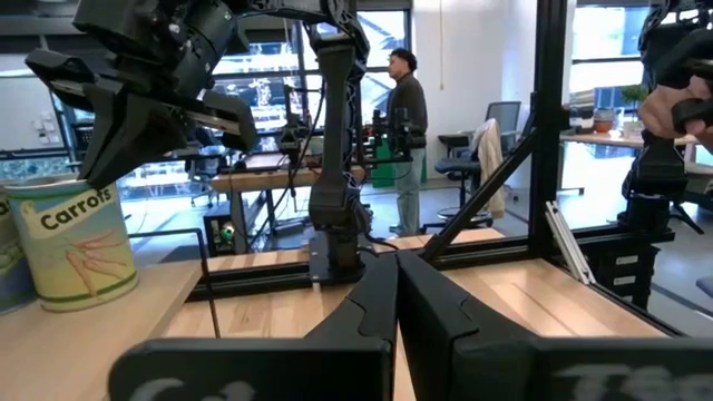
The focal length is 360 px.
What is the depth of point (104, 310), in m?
0.268
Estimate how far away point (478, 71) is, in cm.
418.4
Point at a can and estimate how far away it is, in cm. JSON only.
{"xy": [68, 217], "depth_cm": 26.0}
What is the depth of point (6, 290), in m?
0.270
